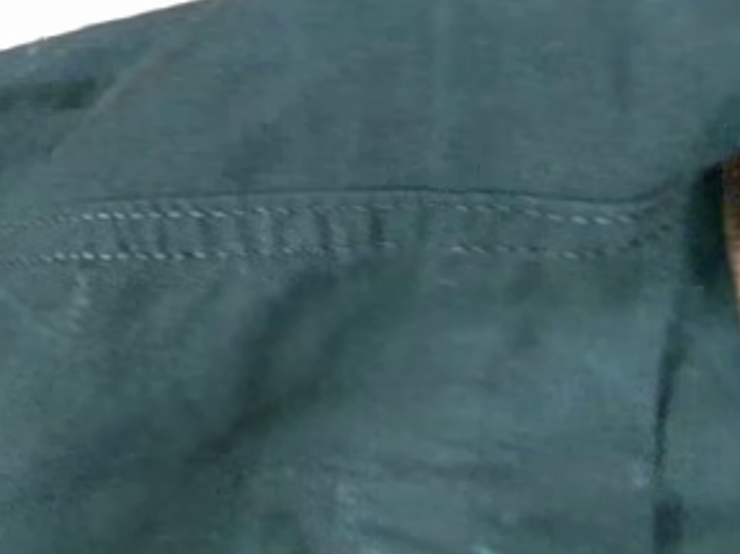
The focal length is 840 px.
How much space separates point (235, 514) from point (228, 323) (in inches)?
1.55

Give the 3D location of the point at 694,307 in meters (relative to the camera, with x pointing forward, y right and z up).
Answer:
(0.155, 0.054, -0.006)

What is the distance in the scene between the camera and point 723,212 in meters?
0.156

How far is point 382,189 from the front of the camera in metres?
0.160

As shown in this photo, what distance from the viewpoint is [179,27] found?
170 millimetres

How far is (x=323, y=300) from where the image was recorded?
0.163m

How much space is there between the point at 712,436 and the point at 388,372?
5.5cm

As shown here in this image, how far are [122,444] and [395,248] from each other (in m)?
0.070

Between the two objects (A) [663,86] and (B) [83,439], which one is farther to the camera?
(B) [83,439]

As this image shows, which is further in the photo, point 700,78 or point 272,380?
point 272,380

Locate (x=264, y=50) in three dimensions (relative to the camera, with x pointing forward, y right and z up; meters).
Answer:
(0.160, -0.020, 0.043)

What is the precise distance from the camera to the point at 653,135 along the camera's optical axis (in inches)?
5.84

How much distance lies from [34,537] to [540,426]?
107mm

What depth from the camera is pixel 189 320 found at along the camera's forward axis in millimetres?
166

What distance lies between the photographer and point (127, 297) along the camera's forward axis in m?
0.168

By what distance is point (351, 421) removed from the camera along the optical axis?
164mm

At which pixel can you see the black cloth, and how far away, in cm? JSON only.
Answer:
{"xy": [161, 367], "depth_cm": 16.7}
